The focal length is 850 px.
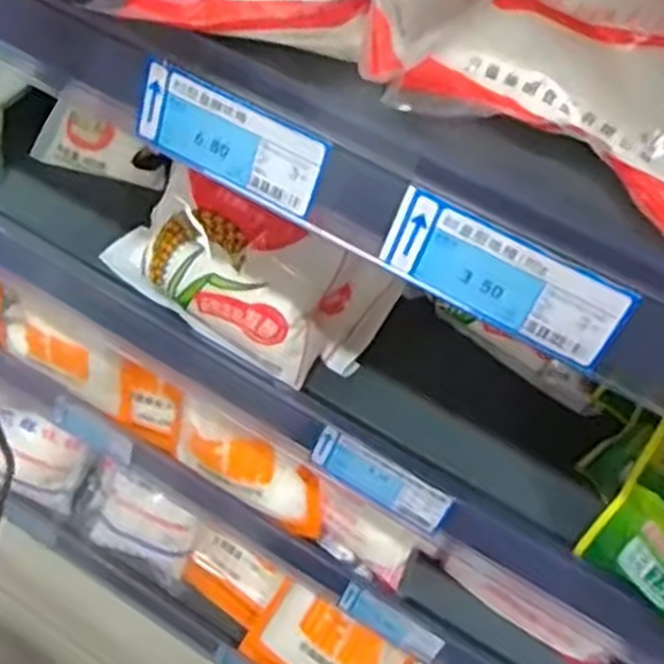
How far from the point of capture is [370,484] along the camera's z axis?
51.3 centimetres

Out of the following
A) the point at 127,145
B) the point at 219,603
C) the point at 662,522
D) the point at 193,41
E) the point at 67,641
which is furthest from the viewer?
the point at 67,641

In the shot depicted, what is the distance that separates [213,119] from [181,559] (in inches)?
25.93

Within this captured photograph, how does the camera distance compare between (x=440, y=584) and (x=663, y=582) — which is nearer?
(x=663, y=582)

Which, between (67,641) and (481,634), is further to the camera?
(67,641)

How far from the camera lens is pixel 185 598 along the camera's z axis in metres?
0.91

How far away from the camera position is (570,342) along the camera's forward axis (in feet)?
1.06

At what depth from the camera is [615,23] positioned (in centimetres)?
31.3

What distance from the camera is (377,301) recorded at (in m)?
0.52

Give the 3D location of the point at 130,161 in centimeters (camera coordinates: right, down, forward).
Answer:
(-13.6, -11.5, 55.8)

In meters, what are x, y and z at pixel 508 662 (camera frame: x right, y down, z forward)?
(0.132, 0.248, 0.691)

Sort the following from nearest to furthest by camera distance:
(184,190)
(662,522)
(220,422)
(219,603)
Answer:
(662,522), (184,190), (220,422), (219,603)

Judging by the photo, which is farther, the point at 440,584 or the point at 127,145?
the point at 440,584

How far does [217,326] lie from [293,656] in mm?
489

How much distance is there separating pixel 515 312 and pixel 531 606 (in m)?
0.42

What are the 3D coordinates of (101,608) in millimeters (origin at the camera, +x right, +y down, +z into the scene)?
(-275, 327, 1027)

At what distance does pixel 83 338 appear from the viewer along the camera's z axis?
26.95 inches

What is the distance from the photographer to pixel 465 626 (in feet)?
2.27

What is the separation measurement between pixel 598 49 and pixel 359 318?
24.3cm

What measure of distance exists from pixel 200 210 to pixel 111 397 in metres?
0.28

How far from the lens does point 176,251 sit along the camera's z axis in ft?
1.62

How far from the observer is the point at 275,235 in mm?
474

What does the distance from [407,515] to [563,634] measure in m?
0.23
